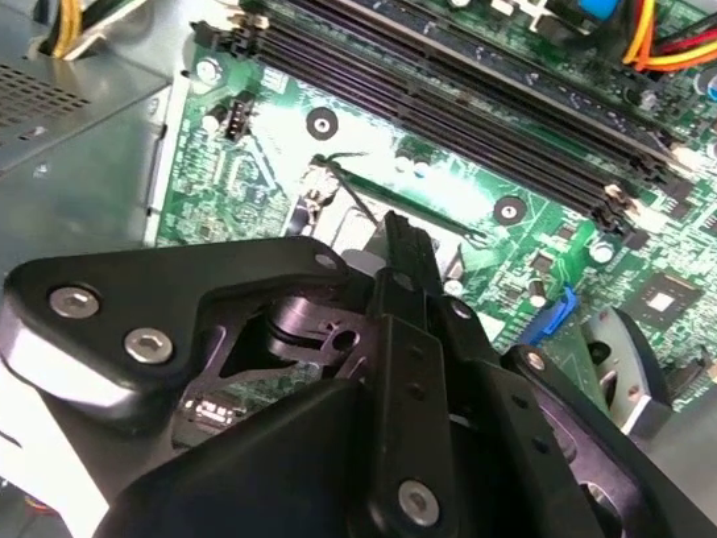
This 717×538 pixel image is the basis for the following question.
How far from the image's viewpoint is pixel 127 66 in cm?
19.3

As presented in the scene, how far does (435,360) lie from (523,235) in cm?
11.9

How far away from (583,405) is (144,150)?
0.576 feet

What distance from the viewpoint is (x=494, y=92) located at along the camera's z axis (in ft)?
0.552

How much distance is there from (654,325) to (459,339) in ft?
0.448

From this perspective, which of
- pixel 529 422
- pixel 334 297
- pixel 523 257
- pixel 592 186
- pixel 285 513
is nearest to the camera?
pixel 285 513

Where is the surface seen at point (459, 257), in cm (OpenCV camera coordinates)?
(4.0, -0.4, 20.6)

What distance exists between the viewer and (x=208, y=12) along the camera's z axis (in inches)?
6.16

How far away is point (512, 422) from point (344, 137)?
130 millimetres

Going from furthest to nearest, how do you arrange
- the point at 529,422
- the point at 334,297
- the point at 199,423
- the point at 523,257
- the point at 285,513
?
the point at 199,423 → the point at 523,257 → the point at 334,297 → the point at 529,422 → the point at 285,513

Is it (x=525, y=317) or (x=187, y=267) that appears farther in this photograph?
(x=525, y=317)

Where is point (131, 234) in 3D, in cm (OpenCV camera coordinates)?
(-9.7, -1.5, 22.3)

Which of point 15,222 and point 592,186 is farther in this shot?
point 592,186

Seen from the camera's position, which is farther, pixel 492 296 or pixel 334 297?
pixel 492 296

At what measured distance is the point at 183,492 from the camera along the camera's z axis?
58 millimetres

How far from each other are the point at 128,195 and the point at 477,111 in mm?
135

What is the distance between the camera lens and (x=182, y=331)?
0.076m

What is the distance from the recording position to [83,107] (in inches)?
6.27

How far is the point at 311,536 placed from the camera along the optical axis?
6.0cm

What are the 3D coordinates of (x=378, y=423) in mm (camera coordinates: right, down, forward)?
(3, 22, 73)

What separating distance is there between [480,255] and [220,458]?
15.9cm

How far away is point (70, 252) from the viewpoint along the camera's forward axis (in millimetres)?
174

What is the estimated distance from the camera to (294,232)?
20.8cm
